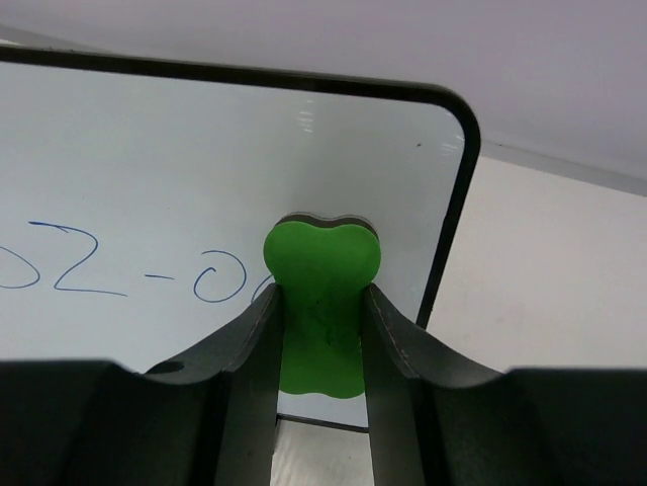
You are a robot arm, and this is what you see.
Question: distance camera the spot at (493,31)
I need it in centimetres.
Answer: 29.5 cm from the camera.

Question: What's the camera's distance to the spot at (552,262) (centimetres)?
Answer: 32.4 cm or so.

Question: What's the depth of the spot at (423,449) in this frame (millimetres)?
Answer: It's roughly 62 mm from the lens.

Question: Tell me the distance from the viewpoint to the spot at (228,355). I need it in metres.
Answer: The depth is 0.082 m.

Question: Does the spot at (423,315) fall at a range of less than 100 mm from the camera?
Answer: no

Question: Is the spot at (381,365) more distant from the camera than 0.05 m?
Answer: yes

